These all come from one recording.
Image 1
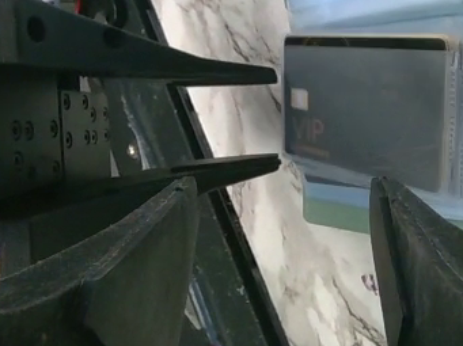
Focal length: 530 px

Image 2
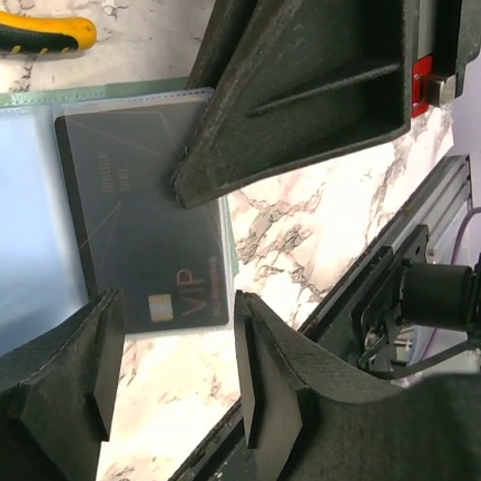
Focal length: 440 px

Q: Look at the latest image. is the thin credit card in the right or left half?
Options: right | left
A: left
